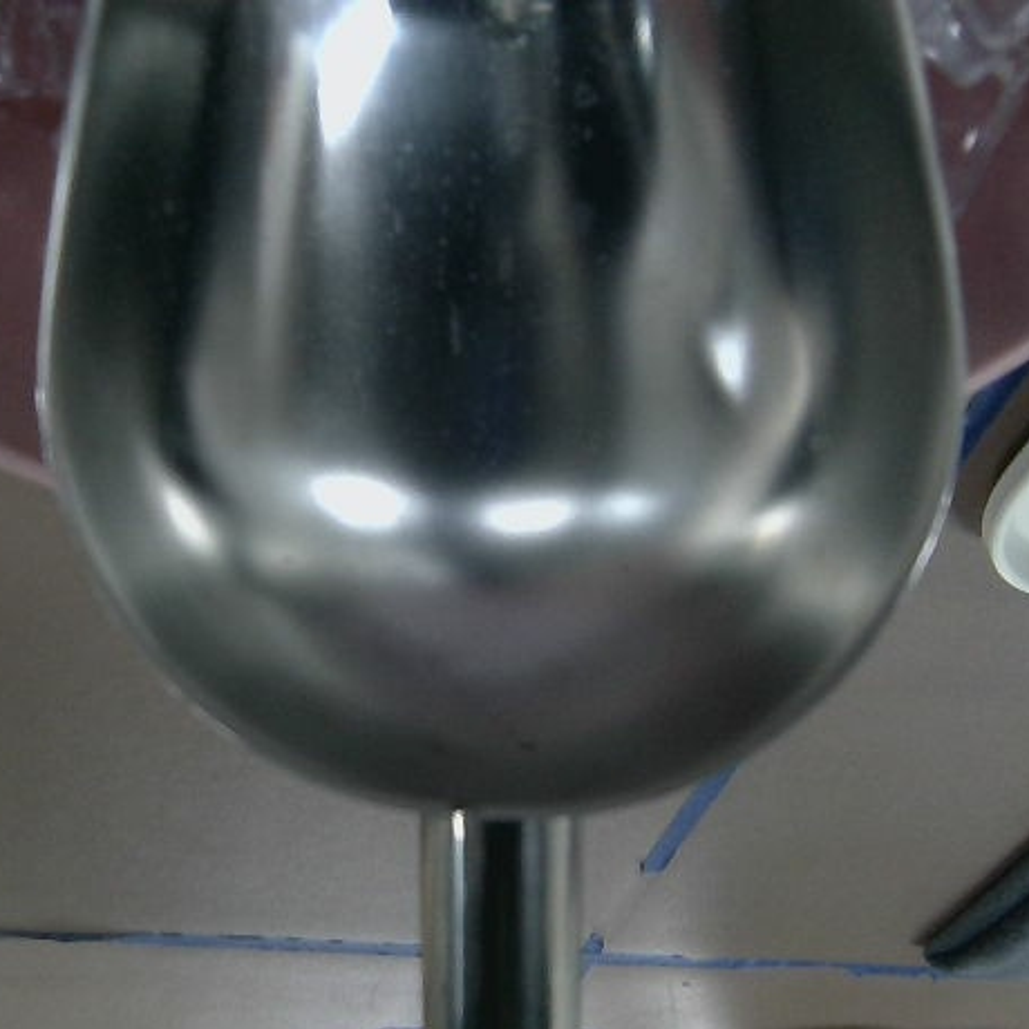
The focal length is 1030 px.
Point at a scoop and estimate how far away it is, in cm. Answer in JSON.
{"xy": [502, 345], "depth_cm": 8.9}
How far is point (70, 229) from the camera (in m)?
0.098
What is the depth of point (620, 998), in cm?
48.4
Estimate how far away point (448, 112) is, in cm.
8.6
